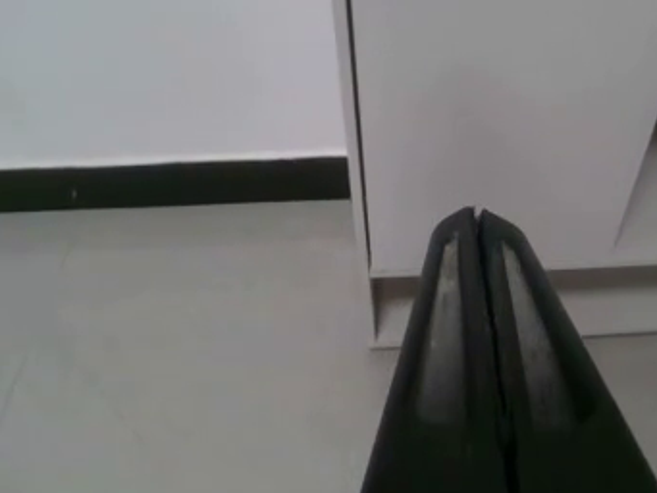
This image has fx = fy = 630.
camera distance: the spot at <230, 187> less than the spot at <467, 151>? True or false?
false

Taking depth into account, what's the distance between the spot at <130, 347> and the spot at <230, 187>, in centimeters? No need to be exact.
21cm

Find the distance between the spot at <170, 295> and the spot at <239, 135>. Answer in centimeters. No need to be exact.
19cm

